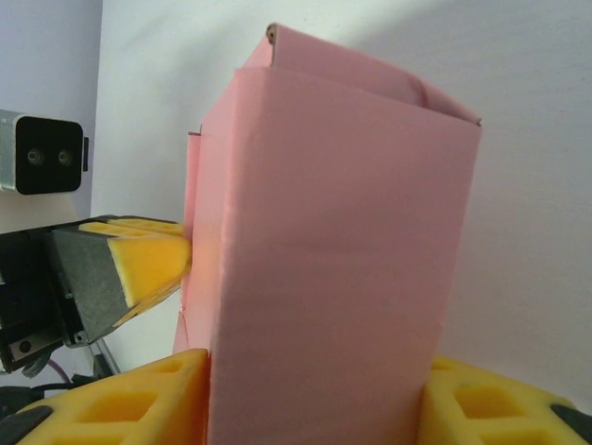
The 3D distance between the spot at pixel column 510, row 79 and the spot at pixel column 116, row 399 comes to 12.6 centimetres.
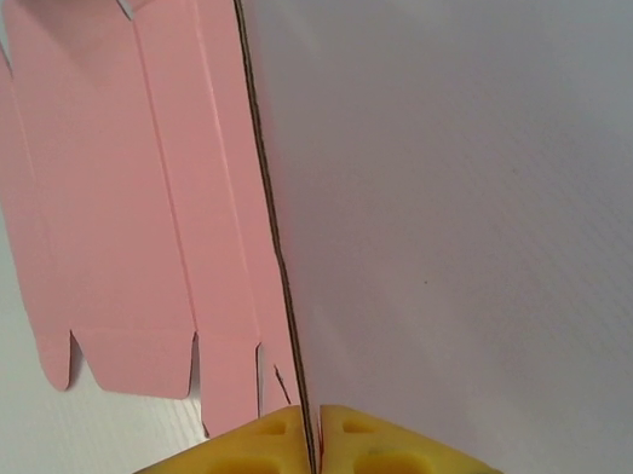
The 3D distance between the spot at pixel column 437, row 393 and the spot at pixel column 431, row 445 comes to 14.2 centimetres.
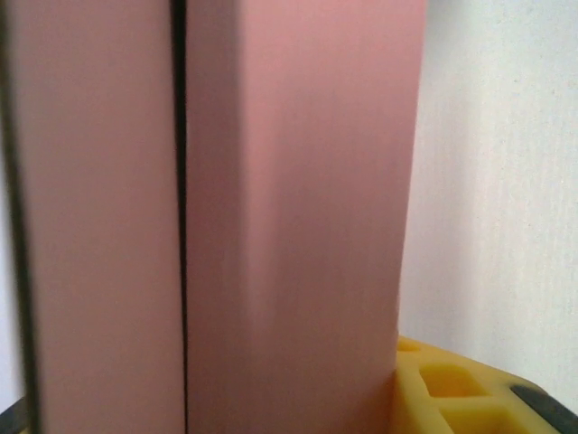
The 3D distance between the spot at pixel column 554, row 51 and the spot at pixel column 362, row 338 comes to 14.4 centimetres.
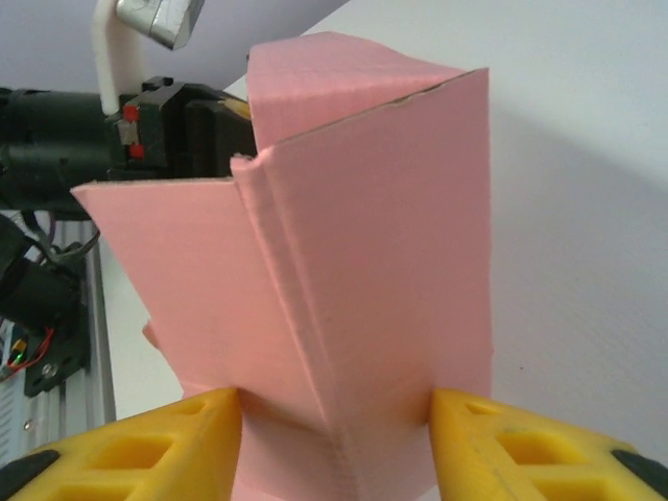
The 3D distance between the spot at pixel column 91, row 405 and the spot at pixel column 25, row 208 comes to 22.9 centimetres.
